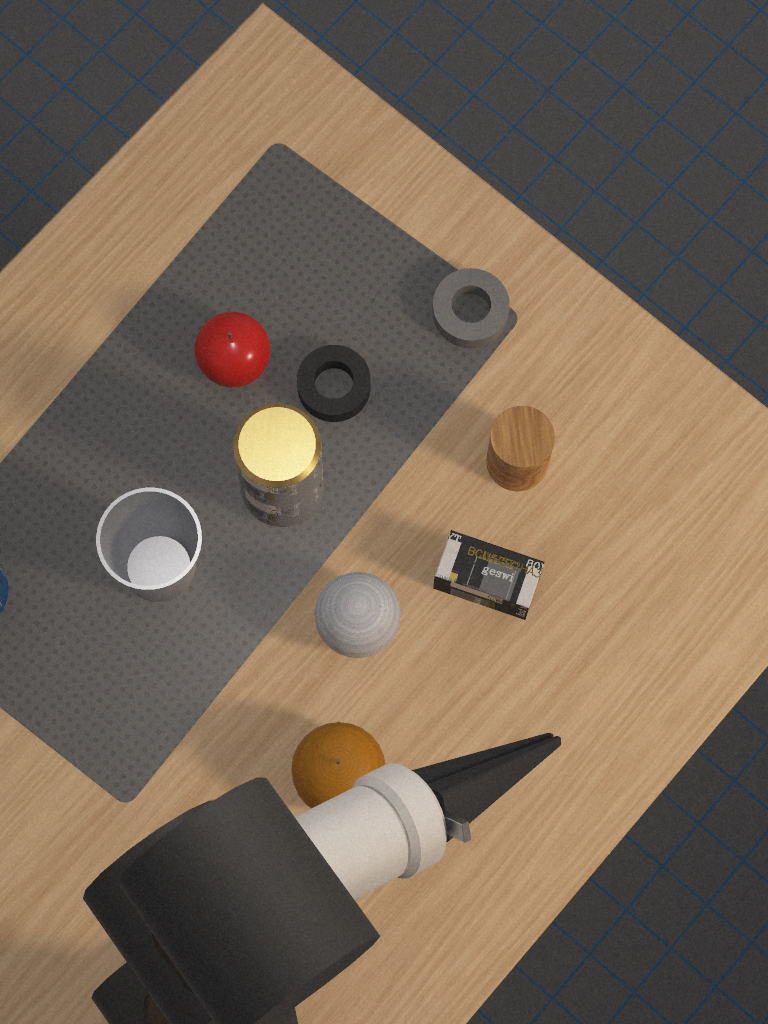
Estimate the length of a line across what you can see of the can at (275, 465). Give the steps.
True span ≈ 6.3 cm
Opposite edges: (238, 472), (321, 458)
Span in the image = sqrt((321 - 238)^2 + (472 - 458)^2) = 84 px
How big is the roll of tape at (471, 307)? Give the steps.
True span ≈ 6.6 cm
Opposite edges: (471, 268), (471, 347)
Span in the image = 347 - 268 = 79 px
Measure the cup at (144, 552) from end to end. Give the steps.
True span ≈ 8.3 cm
Opposite edges: (132, 591), (166, 490)
Span in the image = sqrt((166 - 132)^2 + (591 - 490)^2) = 107 px
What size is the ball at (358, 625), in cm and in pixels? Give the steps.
True span ≈ 6.5 cm
Opposite edges: (358, 572), (358, 657)
Span in the image = 657 - 572 = 85 px
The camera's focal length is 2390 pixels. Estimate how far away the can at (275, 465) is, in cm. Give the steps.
Distance from the camera = focal length * true span / span in the image = 2390 * 6.3 / 84 = 179.2 cm
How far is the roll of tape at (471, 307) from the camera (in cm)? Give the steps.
Distance from the camera = focal length * true span / span in the image = 2390 * 6.6 / 79 = 199.7 cm
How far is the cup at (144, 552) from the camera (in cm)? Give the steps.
Distance from the camera = focal length * true span / span in the image = 2390 * 8.3 / 107 = 185.4 cm
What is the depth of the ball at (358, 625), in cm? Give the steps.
Distance from the camera = focal length * true span / span in the image = 2390 * 6.5 / 85 = 182.8 cm
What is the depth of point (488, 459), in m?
1.891
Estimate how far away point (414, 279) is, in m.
1.956
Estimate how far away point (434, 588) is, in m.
1.885
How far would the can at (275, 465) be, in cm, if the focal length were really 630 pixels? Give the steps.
Distance from the camera = focal length * true span / span in the image = 630 * 6.3 / 84 = 47.2 cm
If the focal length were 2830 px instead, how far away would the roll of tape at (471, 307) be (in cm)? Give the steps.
Distance from the camera = focal length * true span / span in the image = 2830 * 6.6 / 79 = 236.4 cm
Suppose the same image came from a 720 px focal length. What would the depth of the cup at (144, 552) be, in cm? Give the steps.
Distance from the camera = focal length * true span / span in the image = 720 * 8.3 / 107 = 55.9 cm
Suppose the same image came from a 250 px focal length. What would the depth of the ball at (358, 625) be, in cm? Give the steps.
Distance from the camera = focal length * true span / span in the image = 250 * 6.5 / 85 = 19.1 cm
